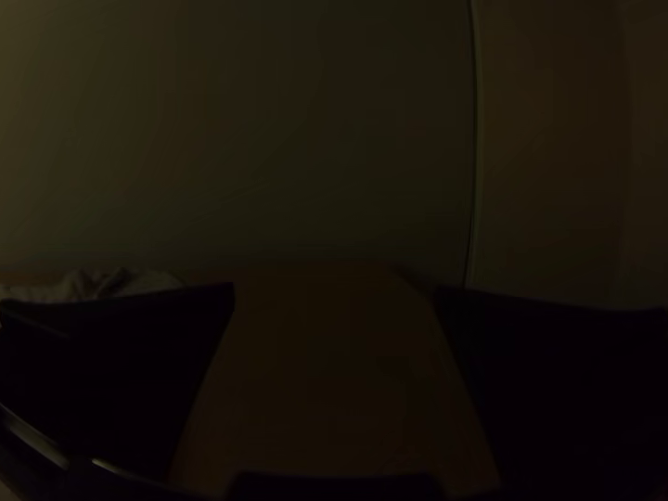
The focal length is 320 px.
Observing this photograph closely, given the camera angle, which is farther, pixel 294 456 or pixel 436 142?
pixel 436 142

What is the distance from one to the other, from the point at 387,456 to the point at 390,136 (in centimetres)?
55.9

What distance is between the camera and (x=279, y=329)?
36.3 centimetres

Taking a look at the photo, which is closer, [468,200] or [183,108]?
[183,108]

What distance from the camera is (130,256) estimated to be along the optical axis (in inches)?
20.94

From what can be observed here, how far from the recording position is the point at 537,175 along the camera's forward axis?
0.56 m

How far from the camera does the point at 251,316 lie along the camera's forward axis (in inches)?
15.32

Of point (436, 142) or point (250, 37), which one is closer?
point (250, 37)

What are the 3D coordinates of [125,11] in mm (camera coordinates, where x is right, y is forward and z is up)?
(-407, 379, 440)

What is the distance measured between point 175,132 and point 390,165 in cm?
42.0

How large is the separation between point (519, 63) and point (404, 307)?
0.57m

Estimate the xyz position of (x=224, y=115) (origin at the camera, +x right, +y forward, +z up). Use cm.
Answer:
(-19.6, 50.7, 23.6)

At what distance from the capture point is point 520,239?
0.63 metres

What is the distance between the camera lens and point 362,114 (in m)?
0.57

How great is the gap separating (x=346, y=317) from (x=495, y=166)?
51.1 centimetres

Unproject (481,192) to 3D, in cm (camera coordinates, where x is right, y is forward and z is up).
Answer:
(35.2, 69.2, 13.1)

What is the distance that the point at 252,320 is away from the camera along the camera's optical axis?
381 mm

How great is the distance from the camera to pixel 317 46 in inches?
20.02

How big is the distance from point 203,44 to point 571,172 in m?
0.75

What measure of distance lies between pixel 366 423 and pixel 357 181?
0.47 metres

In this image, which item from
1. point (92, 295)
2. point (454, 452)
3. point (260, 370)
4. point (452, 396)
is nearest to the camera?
point (454, 452)

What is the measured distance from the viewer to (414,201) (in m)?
0.66

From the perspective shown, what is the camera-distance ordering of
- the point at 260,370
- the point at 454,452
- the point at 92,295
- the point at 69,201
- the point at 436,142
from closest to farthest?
the point at 454,452 < the point at 260,370 < the point at 92,295 < the point at 69,201 < the point at 436,142
